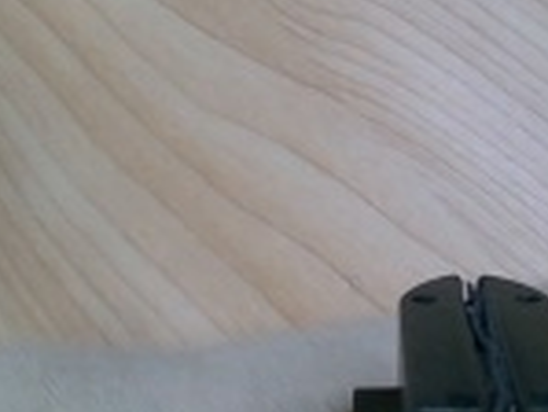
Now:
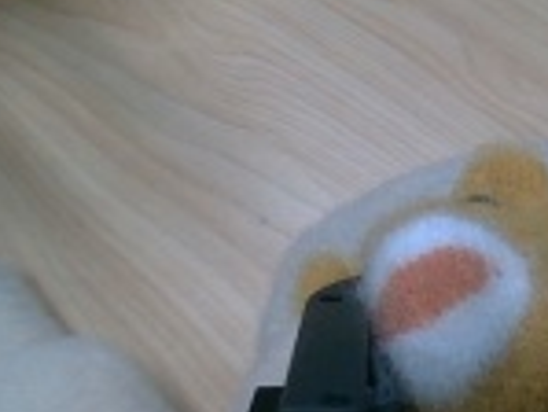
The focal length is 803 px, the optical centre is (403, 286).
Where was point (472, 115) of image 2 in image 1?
out of view
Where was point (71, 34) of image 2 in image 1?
out of view
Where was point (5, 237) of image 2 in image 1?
out of view
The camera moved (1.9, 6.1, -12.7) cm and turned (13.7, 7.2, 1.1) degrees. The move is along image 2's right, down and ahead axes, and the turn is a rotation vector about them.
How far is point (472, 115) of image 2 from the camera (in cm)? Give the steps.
Match in image 1: out of view, so can't triangulate
Depth ≈ 31.3 cm
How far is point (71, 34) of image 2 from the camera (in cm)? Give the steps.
Match in image 1: out of view, so can't triangulate
Depth ≈ 34.4 cm
